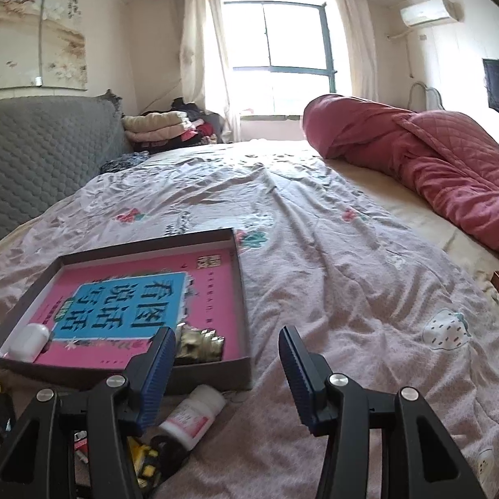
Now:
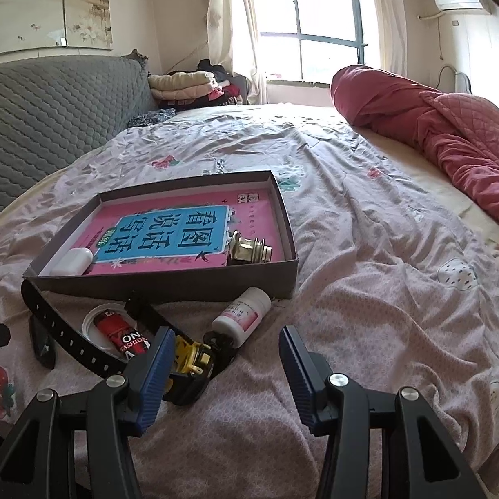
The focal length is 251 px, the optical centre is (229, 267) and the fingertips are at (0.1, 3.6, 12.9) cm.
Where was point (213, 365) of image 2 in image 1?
[160, 473]
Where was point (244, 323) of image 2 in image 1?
[191, 430]
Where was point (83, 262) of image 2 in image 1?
[38, 342]
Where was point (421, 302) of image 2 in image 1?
[403, 375]
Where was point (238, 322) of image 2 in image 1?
[184, 430]
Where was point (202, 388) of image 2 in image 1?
[150, 495]
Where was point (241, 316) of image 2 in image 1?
[188, 423]
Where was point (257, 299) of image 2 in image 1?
[207, 399]
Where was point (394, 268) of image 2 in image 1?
[370, 339]
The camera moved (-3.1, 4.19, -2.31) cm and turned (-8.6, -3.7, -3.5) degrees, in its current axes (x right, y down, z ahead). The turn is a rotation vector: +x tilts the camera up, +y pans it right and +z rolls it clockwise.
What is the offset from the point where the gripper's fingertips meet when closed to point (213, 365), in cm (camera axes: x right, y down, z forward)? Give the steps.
In image 1: (160, 473)
Lens distortion: too large to triangulate
Depth ≈ 15.4 cm
Right of the camera ≈ -1.0 cm
Down from the camera ≈ 6.3 cm
Offset = (right, down, depth) - fingertips = (-1.0, 6.3, 15.4) - (0.1, 3.6, 12.9) = (-1.1, 2.7, 2.5) cm
Between the fingers? no
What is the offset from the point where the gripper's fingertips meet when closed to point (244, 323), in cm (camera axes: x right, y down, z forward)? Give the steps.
In image 1: (191, 430)
Lens distortion: too large to triangulate
Depth ≈ 17.4 cm
Right of the camera = (x - centre x) × depth / focal length = (244 - 229) × 17.4 / 251 = 1.0 cm
Down from the camera = (y - centre y) × depth / focal length = (323 - 267) × 17.4 / 251 = 3.9 cm
Offset = (right, down, depth) - fingertips = (1.0, 3.9, 17.4) - (0.1, 3.6, 12.9) = (0.9, 0.3, 4.5) cm
Between the fingers? no
